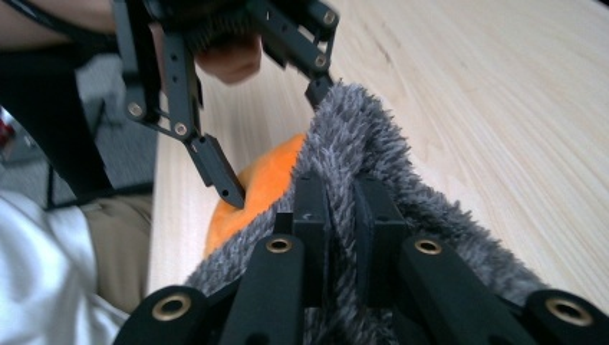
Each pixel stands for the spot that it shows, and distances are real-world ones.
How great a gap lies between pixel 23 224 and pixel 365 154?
340mm

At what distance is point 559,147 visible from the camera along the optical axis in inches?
11.17

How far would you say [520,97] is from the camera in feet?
1.067

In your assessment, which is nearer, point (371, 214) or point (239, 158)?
point (371, 214)

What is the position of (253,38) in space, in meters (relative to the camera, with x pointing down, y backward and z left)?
(-0.080, -0.186, 0.030)

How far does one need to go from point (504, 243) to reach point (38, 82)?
0.474 m

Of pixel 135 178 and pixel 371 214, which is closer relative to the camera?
pixel 371 214

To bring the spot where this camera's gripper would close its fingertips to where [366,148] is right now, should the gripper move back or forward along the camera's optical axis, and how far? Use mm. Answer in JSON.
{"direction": "back", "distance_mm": 20}

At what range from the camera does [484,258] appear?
81mm

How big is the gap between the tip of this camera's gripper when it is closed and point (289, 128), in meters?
0.201

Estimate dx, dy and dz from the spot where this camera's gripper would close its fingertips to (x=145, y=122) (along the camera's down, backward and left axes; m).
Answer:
(-0.030, -0.033, 0.083)

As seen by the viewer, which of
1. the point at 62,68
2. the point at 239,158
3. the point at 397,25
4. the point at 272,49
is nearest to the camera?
the point at 272,49

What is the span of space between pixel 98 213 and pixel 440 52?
437 millimetres

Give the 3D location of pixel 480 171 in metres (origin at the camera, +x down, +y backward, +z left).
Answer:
(-0.001, -0.269, -0.152)

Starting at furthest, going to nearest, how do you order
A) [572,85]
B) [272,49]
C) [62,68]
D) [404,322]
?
1. [572,85]
2. [62,68]
3. [272,49]
4. [404,322]

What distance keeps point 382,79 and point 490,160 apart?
0.140 metres

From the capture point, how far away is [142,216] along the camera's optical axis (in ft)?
1.112

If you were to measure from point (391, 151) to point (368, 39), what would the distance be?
34.9 centimetres

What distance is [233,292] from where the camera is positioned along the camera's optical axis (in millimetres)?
64

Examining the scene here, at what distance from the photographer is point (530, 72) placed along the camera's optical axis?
35.0cm

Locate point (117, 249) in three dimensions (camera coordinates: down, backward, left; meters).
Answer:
(0.078, -0.313, 0.189)

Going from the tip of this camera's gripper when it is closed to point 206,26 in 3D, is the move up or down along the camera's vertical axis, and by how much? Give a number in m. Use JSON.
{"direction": "up", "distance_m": 0.078}

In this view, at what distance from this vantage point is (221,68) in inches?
7.56

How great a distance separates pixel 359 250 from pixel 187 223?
0.658 feet

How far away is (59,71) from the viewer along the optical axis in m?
0.310

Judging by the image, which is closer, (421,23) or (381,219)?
(381,219)

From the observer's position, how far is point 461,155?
11.04 inches
